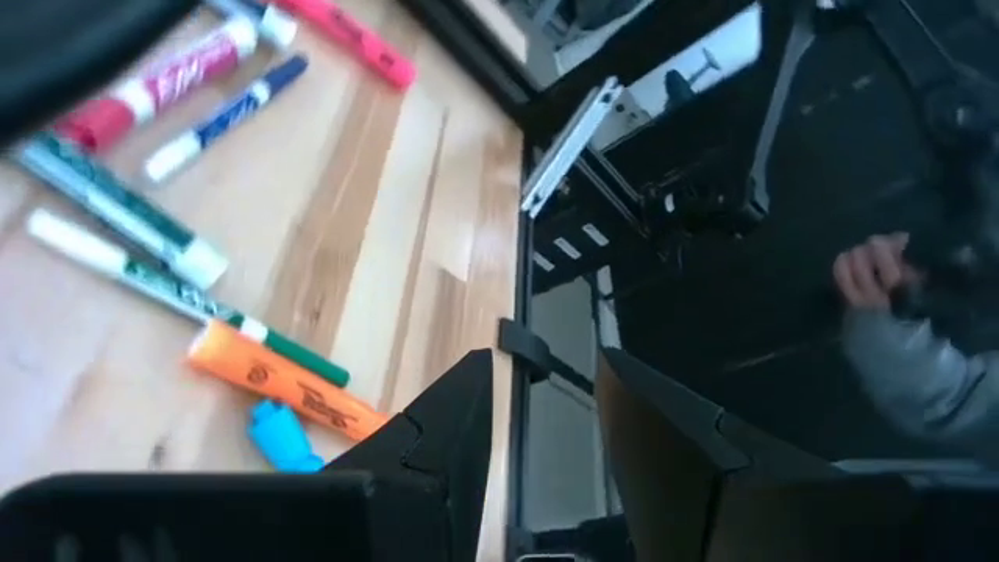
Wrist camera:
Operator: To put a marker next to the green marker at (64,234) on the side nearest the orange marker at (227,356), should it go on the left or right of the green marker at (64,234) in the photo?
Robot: right
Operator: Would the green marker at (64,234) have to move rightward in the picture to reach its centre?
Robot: yes
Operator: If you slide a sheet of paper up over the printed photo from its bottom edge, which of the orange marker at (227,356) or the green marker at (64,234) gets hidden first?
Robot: the orange marker
